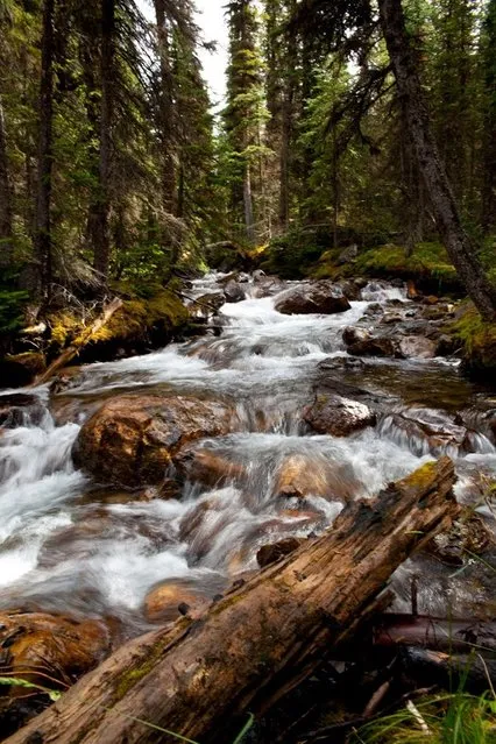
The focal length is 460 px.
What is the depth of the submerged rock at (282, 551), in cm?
354.5
